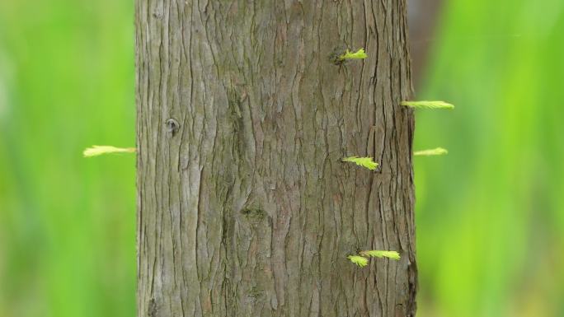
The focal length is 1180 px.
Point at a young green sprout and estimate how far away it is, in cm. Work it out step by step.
Pixel: (105, 150)
Edges: (82, 152), (135, 149)
Size in pixels = √((135 - 82)² + (152 - 149)²) = 53 px
Real size ≈ 4.1 cm
Distance from the camera = focal length × real size / size in pixels = 1180 × 4.1 / 53 = 91.3 cm
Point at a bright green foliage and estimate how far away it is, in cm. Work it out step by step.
Pixel: (427, 104)
Edges: (401, 104), (453, 105)
Size in pixels = √((453 - 401)² + (105 - 104)²) = 52 px
Real size ≈ 3.9 cm
Distance from the camera = focal length × real size / size in pixels = 1180 × 3.9 / 52 = 88.5 cm
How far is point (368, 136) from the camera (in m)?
0.85
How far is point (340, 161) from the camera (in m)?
0.84
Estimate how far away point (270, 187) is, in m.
0.83
